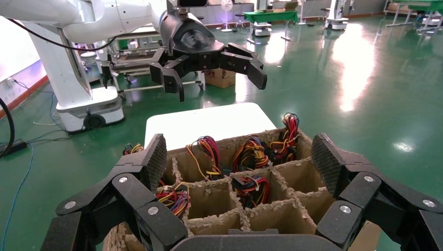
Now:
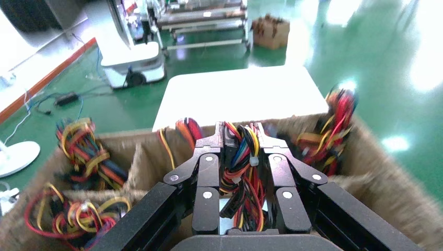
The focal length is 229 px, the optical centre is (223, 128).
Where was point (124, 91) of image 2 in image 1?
[82, 134]
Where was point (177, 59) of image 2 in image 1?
[132, 101]
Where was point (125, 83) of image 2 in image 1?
[83, 127]
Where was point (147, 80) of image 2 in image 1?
[107, 122]
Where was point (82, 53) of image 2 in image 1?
[25, 99]
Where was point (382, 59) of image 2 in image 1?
[311, 92]
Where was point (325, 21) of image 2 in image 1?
[264, 63]
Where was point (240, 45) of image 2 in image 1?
[194, 85]
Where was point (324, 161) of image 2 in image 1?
[287, 155]
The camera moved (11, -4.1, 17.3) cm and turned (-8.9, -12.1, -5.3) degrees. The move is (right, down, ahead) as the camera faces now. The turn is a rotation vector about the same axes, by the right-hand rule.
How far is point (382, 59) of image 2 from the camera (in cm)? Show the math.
In image 1: (311, 92)
Lens distortion: small
With the camera's turn undone = (311, 92) rotated by (8.9, 12.1, 5.3) degrees = (383, 60)
Shift in x = 383 - 382 = 1 px, too small to triangulate
Estimated depth ≈ 227.8 cm
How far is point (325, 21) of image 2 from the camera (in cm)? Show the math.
In image 1: (264, 63)
Lens distortion: small
With the camera's turn undone = (264, 63) rotated by (8.9, 12.1, 5.3) degrees = (330, 23)
Shift in x = 330 - 325 = 5 px, too small to triangulate
Estimated depth ≈ 317.5 cm
